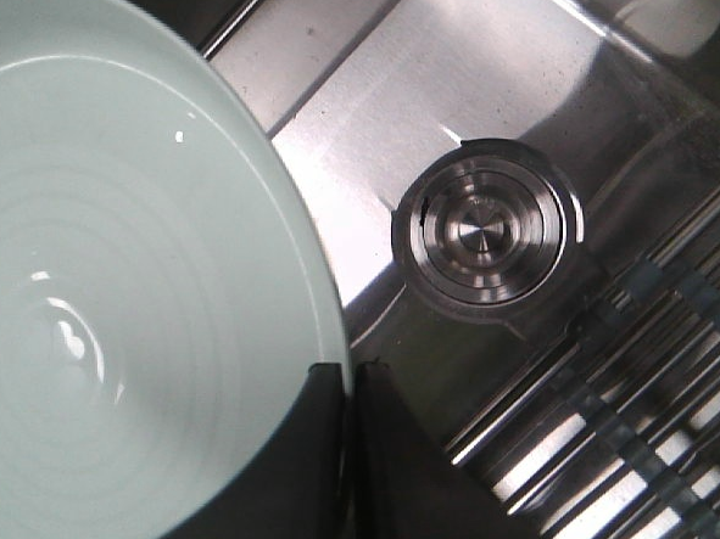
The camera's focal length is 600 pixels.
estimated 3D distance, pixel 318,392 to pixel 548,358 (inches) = 13.1
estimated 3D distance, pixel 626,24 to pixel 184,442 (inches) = 15.8
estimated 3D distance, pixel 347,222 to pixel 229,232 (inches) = 12.7
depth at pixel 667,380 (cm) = 34.9
